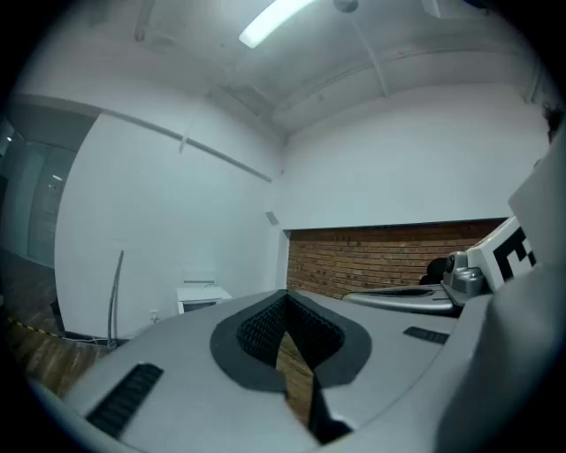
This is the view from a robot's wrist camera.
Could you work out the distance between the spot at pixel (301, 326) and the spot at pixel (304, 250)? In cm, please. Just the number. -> 166.6
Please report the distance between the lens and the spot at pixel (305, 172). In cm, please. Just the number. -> 172.0
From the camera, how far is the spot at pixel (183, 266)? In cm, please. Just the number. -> 104.8
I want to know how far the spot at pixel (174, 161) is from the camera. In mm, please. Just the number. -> 994
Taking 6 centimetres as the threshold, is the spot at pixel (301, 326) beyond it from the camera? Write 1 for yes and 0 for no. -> 1
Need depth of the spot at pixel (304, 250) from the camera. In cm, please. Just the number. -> 170.9
